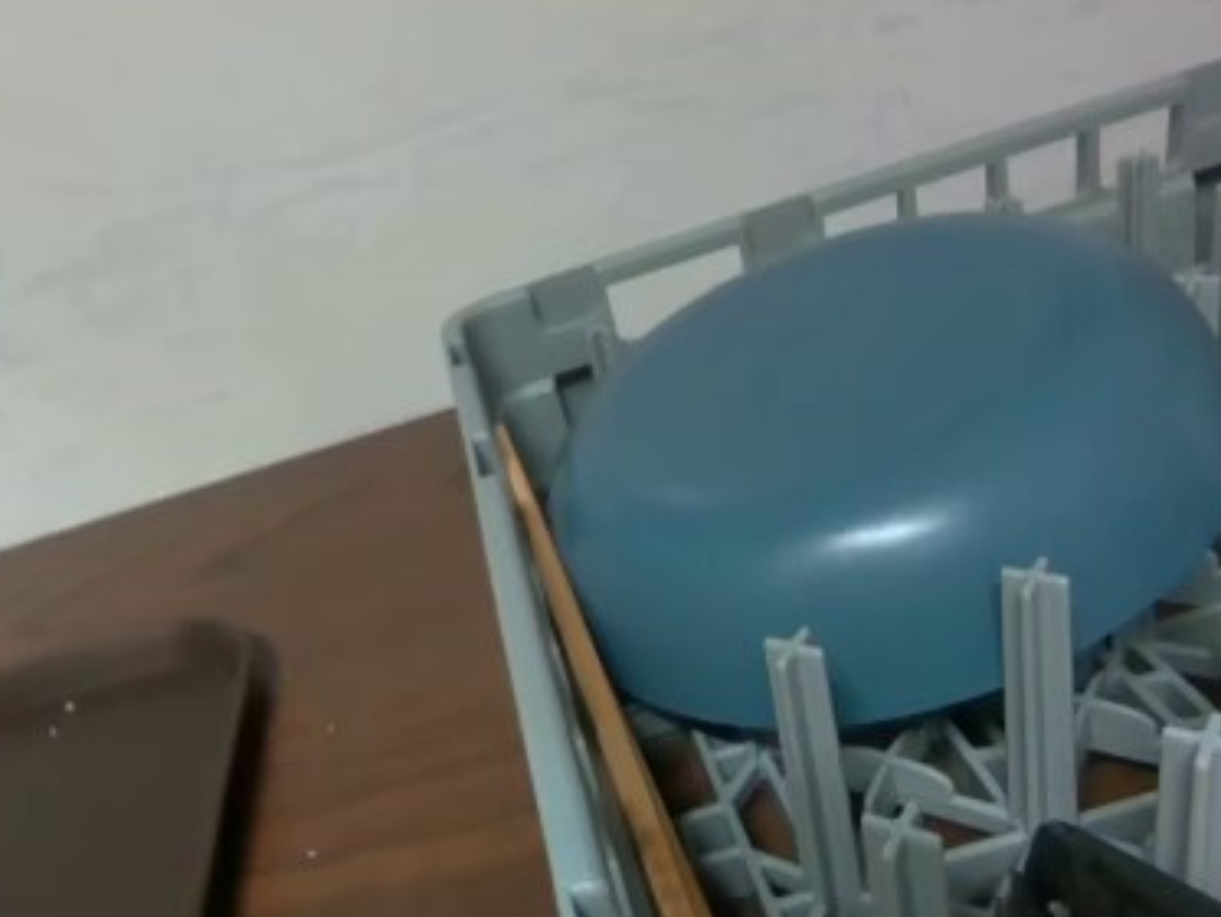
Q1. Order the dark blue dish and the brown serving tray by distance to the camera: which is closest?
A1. The dark blue dish.

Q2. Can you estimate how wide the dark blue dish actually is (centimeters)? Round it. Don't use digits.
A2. Seventeen centimetres.

